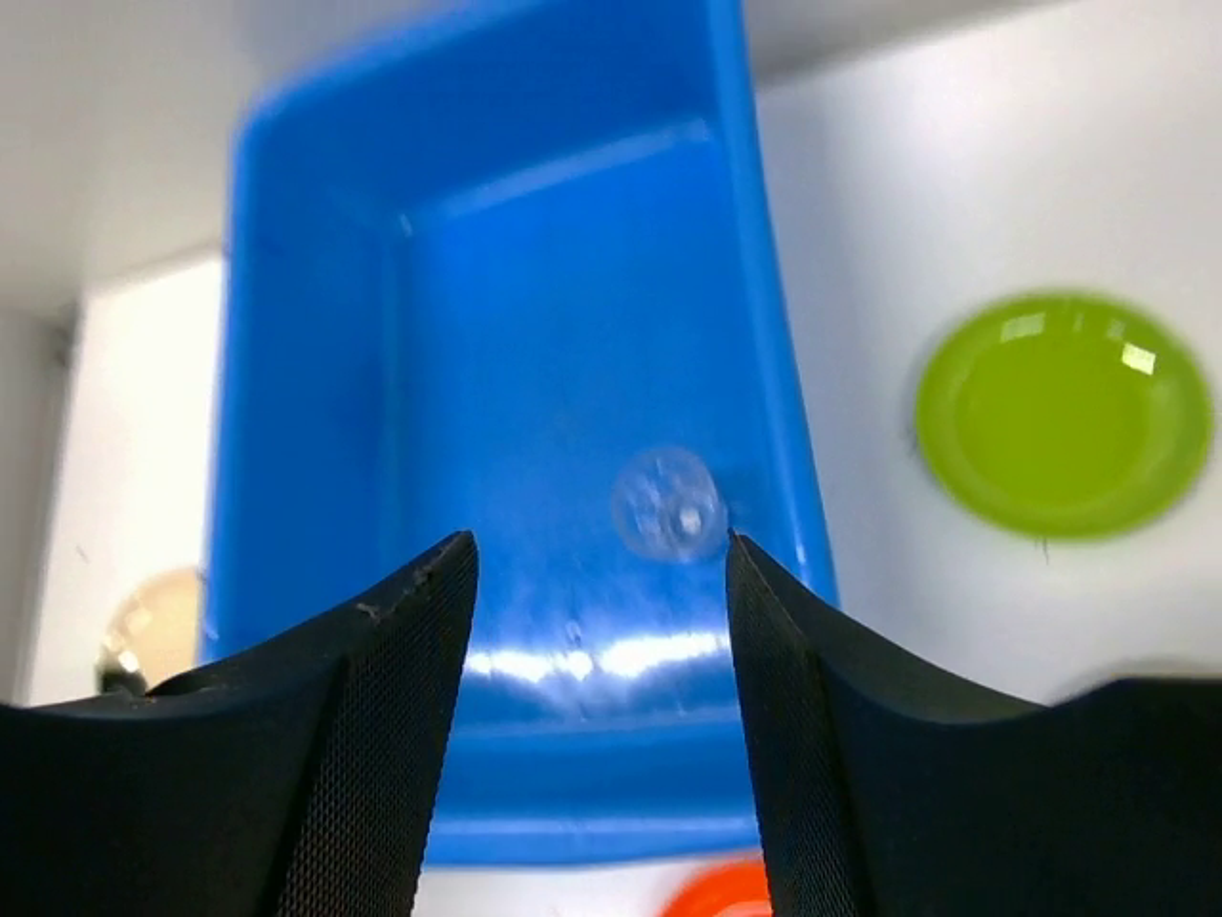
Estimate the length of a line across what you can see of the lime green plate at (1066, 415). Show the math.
True span: about 14.6 cm
Opposite edges: (1064, 293), (1064, 535)
Span in pixels = 535 - 293 = 242 px
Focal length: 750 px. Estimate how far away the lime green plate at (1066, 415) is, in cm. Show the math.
Depth = focal length * true span / span in pixels = 750 * 14.6 / 242 = 45.2 cm
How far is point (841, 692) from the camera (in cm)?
7.4
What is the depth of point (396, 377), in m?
0.62
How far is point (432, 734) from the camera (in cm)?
11.7
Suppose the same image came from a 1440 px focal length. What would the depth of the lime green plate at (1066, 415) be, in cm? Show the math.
Depth = focal length * true span / span in pixels = 1440 * 14.6 / 242 = 86.9 cm
